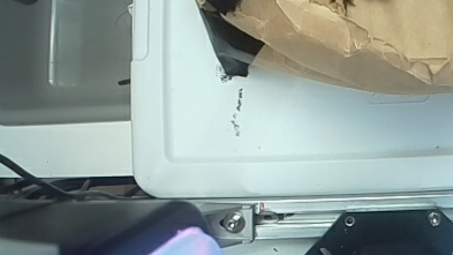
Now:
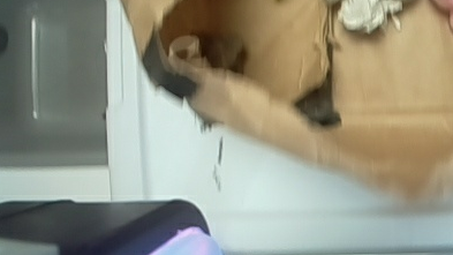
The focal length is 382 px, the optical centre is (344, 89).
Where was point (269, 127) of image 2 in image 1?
[308, 25]
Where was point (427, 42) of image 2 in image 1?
[432, 0]
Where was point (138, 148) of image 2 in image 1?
[161, 98]
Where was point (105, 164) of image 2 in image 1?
[126, 116]
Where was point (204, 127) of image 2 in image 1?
[225, 78]
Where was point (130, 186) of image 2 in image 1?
[152, 131]
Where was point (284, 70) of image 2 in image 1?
hidden
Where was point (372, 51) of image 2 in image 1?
[383, 6]
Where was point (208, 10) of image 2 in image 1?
out of view
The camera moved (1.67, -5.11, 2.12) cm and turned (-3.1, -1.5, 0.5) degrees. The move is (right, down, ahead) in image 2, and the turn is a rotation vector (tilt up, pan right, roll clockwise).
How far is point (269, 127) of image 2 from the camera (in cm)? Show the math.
In image 1: (308, 25)
Lens distortion: small
Without the rotation = (308, 25) rotated by (3.1, 1.5, -0.5) degrees = (317, 4)
Parallax in y = 4 - 127 = -123 px
Pixels from centre = 4 - 89 = -85 px
Depth = (focal length · move down - pixels from centre · move ahead) / parallax = (382 · (-5.11) - (-85) · 2.12) / (-123) = (-1952.02 - (-180.2)) / (-123) = -1771.82 / (-123) = 14.4 cm
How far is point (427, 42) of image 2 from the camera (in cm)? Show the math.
In image 1: (432, 0)
Lens distortion: small
Without the rotation = (432, 0) rotated by (3.1, 1.5, -0.5) degrees = (443, -24)
Parallax in y = -24 - 42 = -66 px
Pixels from centre = -24 - 89 = -113 px
Depth = (focal length · move down - pixels from centre · move ahead) / parallax = (382 · (-5.11) - (-113) · 2.12) / (-66) = (-1952.02 - (-239.56)) / (-66) = -1712.46 / (-66) = 25.9 cm
